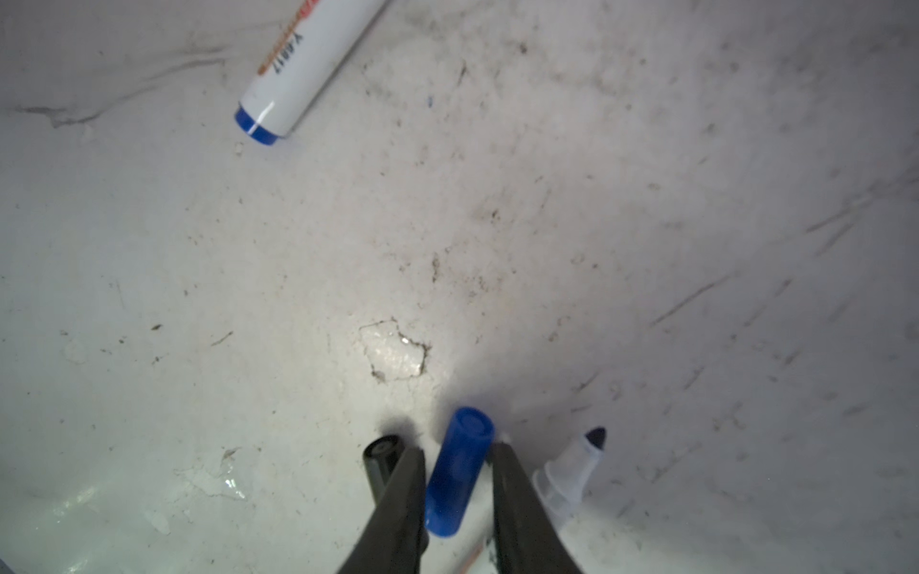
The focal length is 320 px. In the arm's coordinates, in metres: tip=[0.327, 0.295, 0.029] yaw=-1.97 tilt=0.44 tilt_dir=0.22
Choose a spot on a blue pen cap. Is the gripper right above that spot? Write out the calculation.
Blue pen cap: at (460, 472)
Spot straight below the gripper: (455, 464)
Error right in the image: about 0.003 m
Error up in the image: about -0.001 m
Image right, in the arm's axes = (cos(yaw), sin(yaw)) = (cos(-1.97), sin(-1.97)) = (-0.389, -0.921)
Image up, in the arm's axes = (-sin(yaw), cos(yaw)) = (0.921, -0.389)
Move = error right * image right + error up * image up = 0.003 * (-0.389, -0.921) + (-0.001) * (0.921, -0.389) = (-0.002, -0.002) m
New position = tip + move = (0.327, 0.295) + (-0.002, -0.002) = (0.325, 0.293) m
Length of the move = sqrt((-0.002)^2 + (-0.002)^2) = 0.003 m
Lined up (within 0.02 m)? 0.003 < 0.02, so yes
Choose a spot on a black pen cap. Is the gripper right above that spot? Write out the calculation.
Black pen cap: at (380, 459)
Spot straight below the gripper: (455, 464)
Error right in the image: about -0.024 m
Error up in the image: about -0.002 m
Image right, in the arm's axes = (cos(yaw), sin(yaw)) = (cos(-1.97), sin(-1.97)) = (-0.389, -0.921)
Image up, in the arm's axes = (-sin(yaw), cos(yaw)) = (0.921, -0.389)
Move = error right * image right + error up * image up = -0.024 * (-0.389, -0.921) + (-0.002) * (0.921, -0.389) = (0.007, 0.023) m
New position = tip + move = (0.327, 0.295) + (0.007, 0.023) = (0.334, 0.318) m
Length of the move = sqrt(0.007^2 + 0.023^2) = 0.024 m
Lined up (within 0.02 m)? 0.024 >= 0.02, so no
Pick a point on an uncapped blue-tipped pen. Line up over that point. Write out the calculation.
Uncapped blue-tipped pen: at (572, 472)
Spot straight below the gripper: (455, 464)
Error right in the image: about 0.033 m
Error up in the image: about -0.001 m
Image right, in the arm's axes = (cos(yaw), sin(yaw)) = (cos(-1.97), sin(-1.97)) = (-0.389, -0.921)
Image up, in the arm's axes = (-sin(yaw), cos(yaw)) = (0.921, -0.389)
Move = error right * image right + error up * image up = 0.033 * (-0.389, -0.921) + (-0.001) * (0.921, -0.389) = (-0.014, -0.030) m
New position = tip + move = (0.327, 0.295) + (-0.014, -0.030) = (0.313, 0.265) m
Length of the move = sqrt((-0.014)^2 + (-0.030)^2) = 0.033 m
Lined up already (within 0.02 m)? 0.033 >= 0.02, so no
